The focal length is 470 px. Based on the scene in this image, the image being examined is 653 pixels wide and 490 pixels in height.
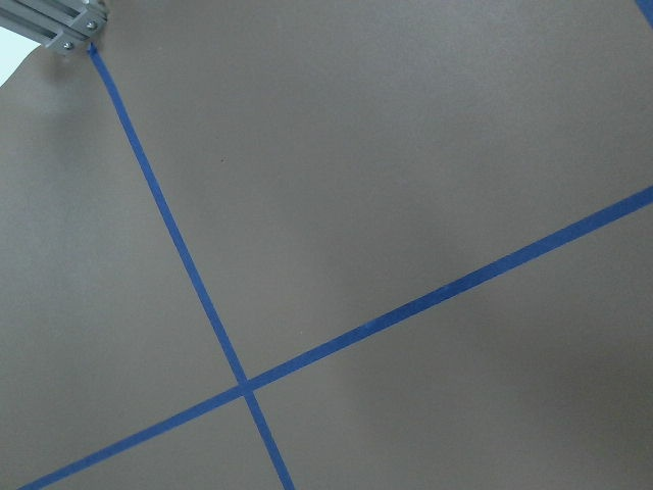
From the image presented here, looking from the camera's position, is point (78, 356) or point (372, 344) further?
point (78, 356)

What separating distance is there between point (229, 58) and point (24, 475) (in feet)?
1.586

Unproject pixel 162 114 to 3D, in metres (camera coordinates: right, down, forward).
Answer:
(-0.152, -0.119, 0.437)

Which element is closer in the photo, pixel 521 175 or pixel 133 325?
pixel 521 175

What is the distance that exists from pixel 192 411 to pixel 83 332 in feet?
0.475

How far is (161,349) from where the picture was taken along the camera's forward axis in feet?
1.442

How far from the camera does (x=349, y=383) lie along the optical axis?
377 mm

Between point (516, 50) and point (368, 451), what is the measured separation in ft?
1.051

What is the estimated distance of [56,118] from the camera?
0.482 m

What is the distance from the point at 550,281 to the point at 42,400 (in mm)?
503

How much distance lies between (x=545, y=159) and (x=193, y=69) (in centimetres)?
30.6

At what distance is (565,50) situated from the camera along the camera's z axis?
12.70 inches

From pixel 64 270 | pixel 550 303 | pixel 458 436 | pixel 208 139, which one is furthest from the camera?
pixel 64 270

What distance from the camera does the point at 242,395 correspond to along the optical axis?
41.0cm

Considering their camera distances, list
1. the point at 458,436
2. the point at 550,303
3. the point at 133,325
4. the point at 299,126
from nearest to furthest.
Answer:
the point at 550,303 → the point at 458,436 → the point at 299,126 → the point at 133,325

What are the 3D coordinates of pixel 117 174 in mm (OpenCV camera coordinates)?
(-202, -67, 455)

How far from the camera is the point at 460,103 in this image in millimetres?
347

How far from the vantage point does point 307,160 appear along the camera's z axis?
0.388 metres

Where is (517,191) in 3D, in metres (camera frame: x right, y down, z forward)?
(0.135, -0.037, 0.334)

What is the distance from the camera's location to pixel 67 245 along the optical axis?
47.8 cm

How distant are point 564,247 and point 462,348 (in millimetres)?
101

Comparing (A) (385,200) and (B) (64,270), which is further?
(B) (64,270)

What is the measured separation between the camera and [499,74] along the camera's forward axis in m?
0.337
